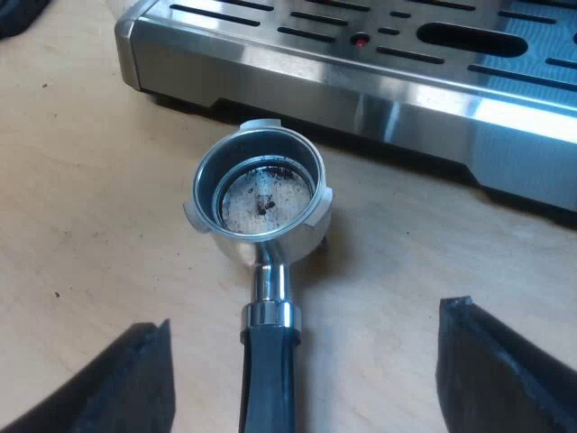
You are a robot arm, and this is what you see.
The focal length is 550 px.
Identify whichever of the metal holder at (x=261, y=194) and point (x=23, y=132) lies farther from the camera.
point (x=23, y=132)

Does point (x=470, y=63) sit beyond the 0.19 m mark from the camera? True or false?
true

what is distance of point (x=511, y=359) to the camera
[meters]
0.086 m

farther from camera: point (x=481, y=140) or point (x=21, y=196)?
point (x=21, y=196)

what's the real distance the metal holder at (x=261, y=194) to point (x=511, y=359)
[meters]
0.182 m

